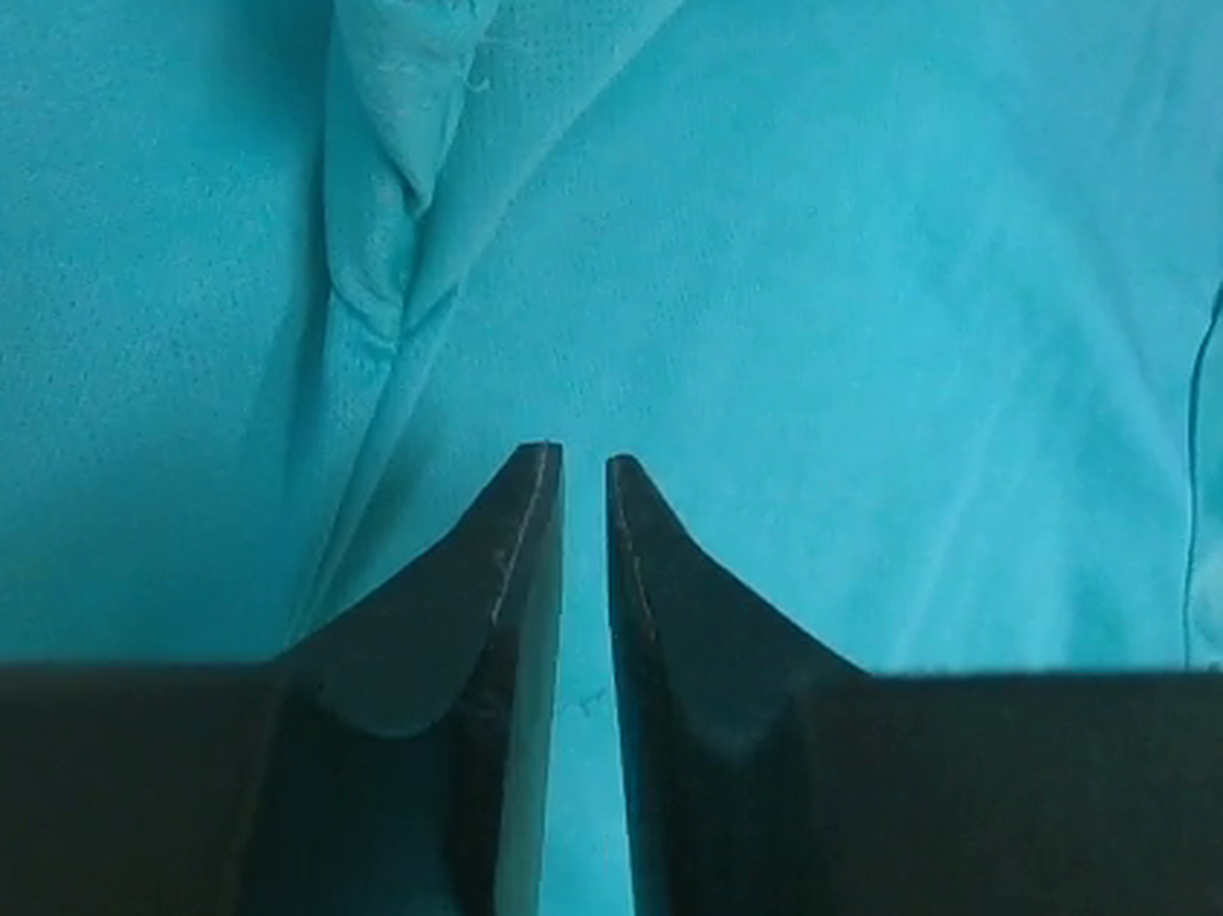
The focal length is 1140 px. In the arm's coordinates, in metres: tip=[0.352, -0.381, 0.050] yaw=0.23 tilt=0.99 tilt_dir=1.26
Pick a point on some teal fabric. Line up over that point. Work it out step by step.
Teal fabric: pixel (282, 76)
Where the gripper would land: (454, 441)
Gap right in the image ≈ -0.028 m
Gap up in the image ≈ 0.052 m
Image right, in the arm's axes = (cos(yaw), sin(yaw)) = (cos(0.23), sin(0.23)) = (0.974, 0.228)
Image up, in the arm's axes = (-sin(yaw), cos(yaw)) = (-0.228, 0.974)
Move = gap right × image right + gap up × image up = -0.028 × (0.974, 0.228) + 0.052 × (-0.228, 0.974) = (-0.039, 0.044) m
Target = tip + move = (0.352, -0.381) + (-0.039, 0.044) = (0.313, -0.337) m
Distance to move = √((-0.039)² + 0.044²) = 0.059 m
Lined up to begin with (within 0.02 m)? 0.059 ≥ 0.02, so no
